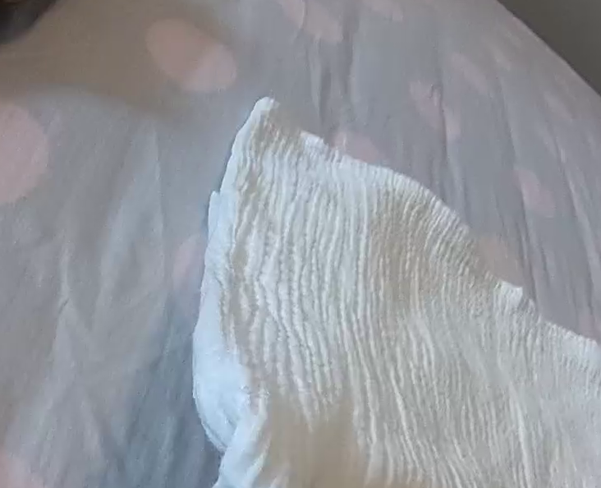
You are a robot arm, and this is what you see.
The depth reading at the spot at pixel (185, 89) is 379 millimetres.
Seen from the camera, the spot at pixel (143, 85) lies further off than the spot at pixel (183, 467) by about 129 millimetres.
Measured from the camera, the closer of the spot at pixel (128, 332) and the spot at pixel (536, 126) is the spot at pixel (128, 332).
